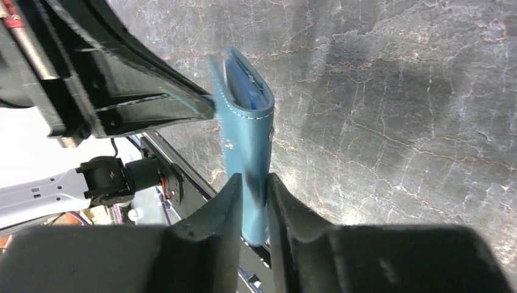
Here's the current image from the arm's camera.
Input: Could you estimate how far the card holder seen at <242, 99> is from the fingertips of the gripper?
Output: The fingertips are 1.9 inches from the card holder seen at <242, 99>.
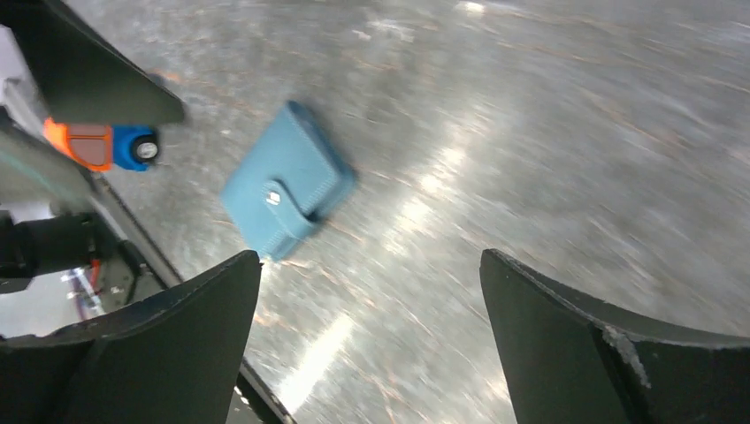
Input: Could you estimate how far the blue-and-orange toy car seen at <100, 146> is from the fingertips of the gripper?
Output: The fingertips are 13.0 inches from the blue-and-orange toy car seen at <100, 146>.
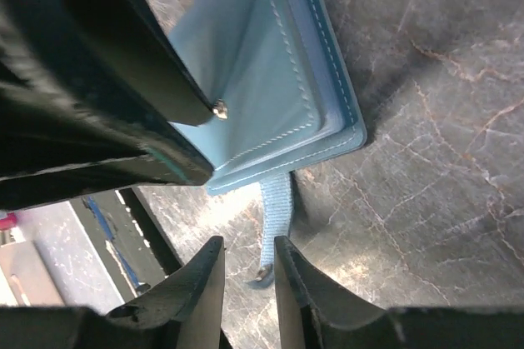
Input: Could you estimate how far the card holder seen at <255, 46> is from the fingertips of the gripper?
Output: The fingertips are 3.0 inches from the card holder seen at <255, 46>.
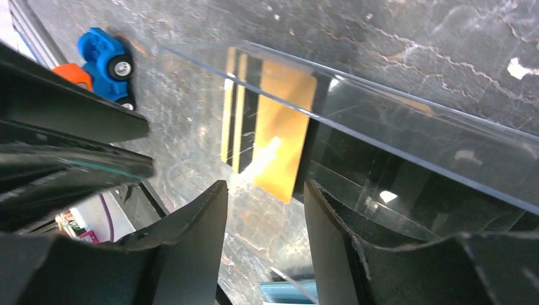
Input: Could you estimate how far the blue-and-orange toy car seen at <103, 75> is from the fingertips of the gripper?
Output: The fingertips are 9.0 inches from the blue-and-orange toy car seen at <103, 75>.
